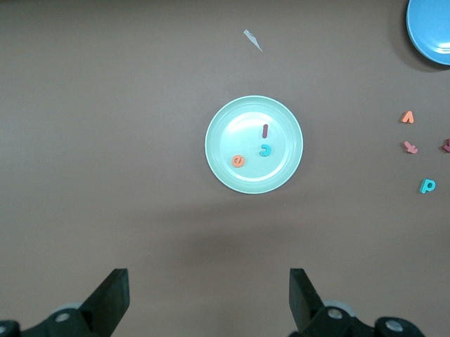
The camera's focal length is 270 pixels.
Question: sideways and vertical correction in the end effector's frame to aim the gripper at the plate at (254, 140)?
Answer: right 2.6 in and up 3.6 in

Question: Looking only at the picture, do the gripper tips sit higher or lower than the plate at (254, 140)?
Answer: lower

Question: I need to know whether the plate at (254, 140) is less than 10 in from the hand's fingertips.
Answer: nope

